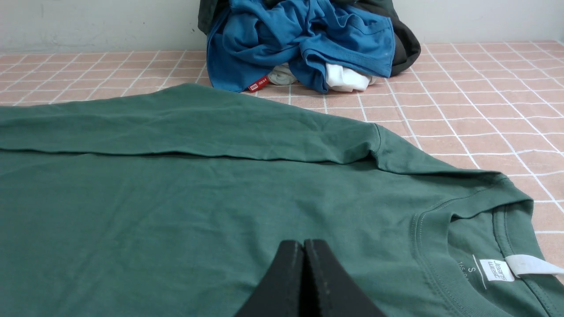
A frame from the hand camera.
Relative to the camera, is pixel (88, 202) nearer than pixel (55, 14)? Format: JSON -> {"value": true}
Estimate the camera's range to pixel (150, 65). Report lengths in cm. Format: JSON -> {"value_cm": 70.2}
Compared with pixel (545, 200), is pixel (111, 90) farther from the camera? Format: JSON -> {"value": true}
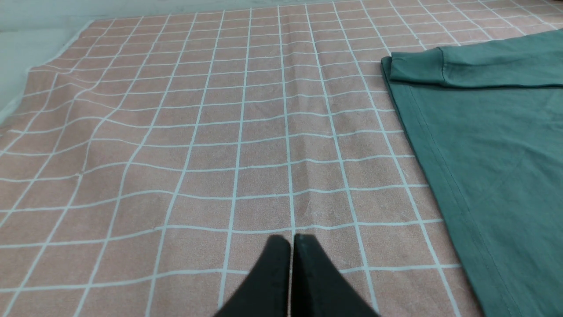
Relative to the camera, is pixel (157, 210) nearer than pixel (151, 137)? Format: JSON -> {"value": true}
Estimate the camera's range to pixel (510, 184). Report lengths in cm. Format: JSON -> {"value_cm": 31.6}
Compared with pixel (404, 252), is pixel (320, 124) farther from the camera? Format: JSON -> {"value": true}
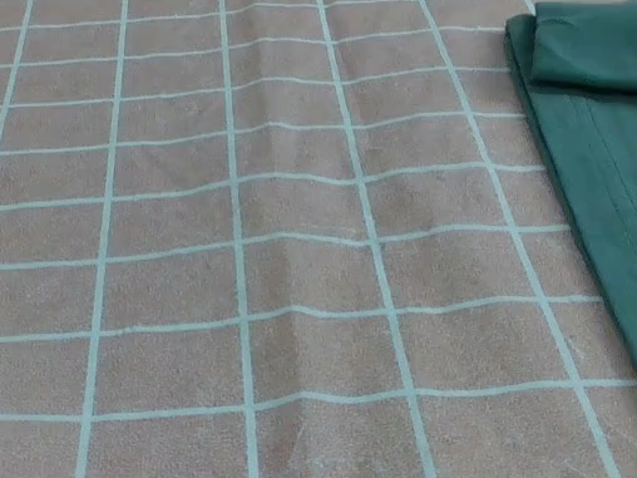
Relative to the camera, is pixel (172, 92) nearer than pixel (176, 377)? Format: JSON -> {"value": false}
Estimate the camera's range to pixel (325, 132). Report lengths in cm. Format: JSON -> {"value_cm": 44.9}
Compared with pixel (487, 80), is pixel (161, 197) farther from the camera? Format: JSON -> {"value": false}
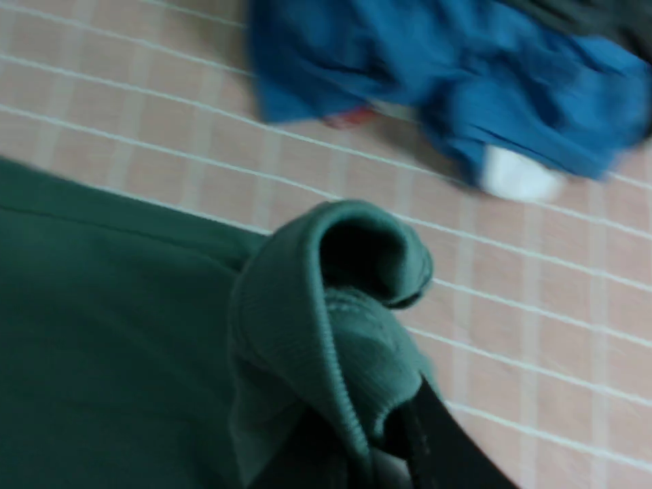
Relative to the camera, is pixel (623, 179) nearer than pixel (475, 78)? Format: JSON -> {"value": false}
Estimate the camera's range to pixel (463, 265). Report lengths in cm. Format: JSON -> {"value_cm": 43.2}
